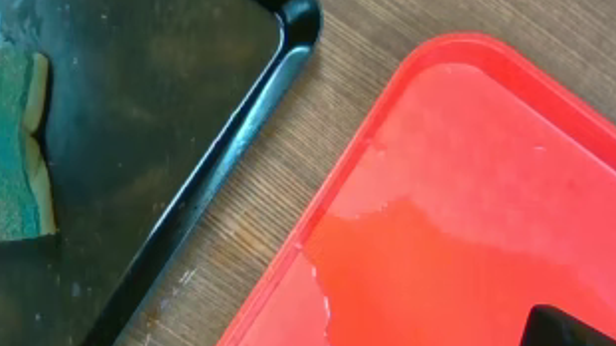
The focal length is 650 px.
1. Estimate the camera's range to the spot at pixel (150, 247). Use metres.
0.328 m
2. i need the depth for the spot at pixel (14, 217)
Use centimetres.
28.2 cm
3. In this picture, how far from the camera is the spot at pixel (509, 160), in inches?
15.3 in
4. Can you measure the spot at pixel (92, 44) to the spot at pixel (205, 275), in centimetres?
13.4 cm
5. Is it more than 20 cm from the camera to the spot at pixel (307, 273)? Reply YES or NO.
YES
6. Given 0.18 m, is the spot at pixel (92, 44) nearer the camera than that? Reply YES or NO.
NO
